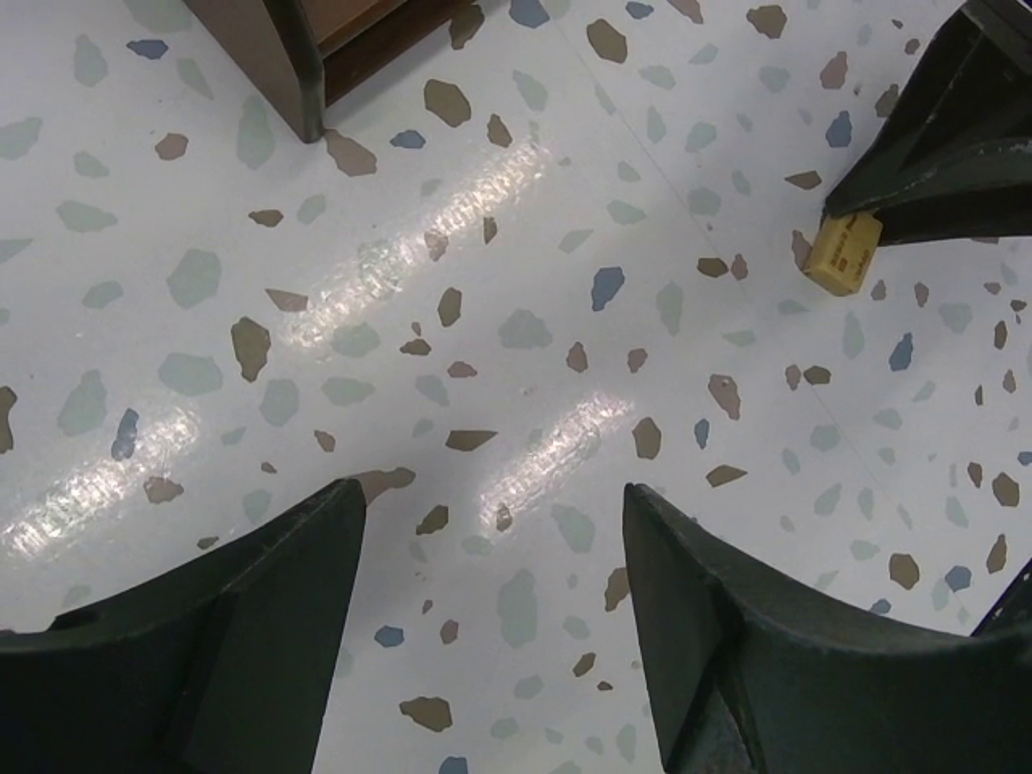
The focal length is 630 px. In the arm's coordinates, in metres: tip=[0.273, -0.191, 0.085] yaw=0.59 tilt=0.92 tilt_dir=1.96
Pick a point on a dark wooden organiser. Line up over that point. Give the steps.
Dark wooden organiser: pixel (307, 52)
Spot straight below the gripper: (446, 471)
Gap right in the picture: about -0.046 m
Gap up in the picture: about 0.114 m
Picture right, in the arm's axes = (cos(yaw), sin(yaw)) = (cos(0.59), sin(0.59)) = (0.831, 0.556)
Picture up, in the arm's axes = (-sin(yaw), cos(yaw)) = (-0.556, 0.831)
Move = gap right * picture right + gap up * picture up = -0.046 * (0.831, 0.556) + 0.114 * (-0.556, 0.831) = (-0.102, 0.069) m
Goal = tip + move = (0.273, -0.191) + (-0.102, 0.069) = (0.171, -0.122) m
Length of the move = sqrt((-0.102)^2 + 0.069^2) = 0.123 m
Lined up already (within 0.02 m)? 0.123 >= 0.02, so no
